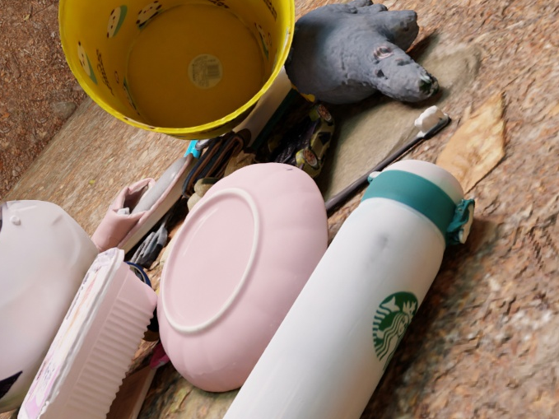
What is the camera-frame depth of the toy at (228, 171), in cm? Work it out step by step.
Edges: (251, 154), (155, 265)
Physical size parallel to the image plane ≈ 15.3 cm
Apparent size = √((251 - 155)² + (265 - 154)²) = 147 px
Focal length ≈ 760 px
Distance from the camera = focal length · physical size / apparent size = 760 · 15.3 / 147 = 79.1 cm
